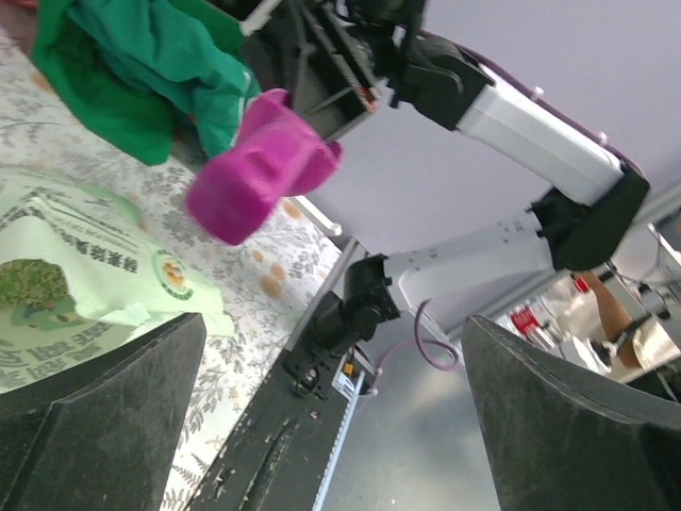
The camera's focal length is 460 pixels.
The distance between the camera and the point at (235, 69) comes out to 0.62 metres.
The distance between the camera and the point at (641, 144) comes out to 0.73 metres.
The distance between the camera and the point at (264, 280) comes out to 0.67 metres.
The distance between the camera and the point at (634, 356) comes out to 1.40 metres.
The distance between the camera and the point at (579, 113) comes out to 0.73 metres.
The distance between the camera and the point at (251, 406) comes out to 0.51 metres.
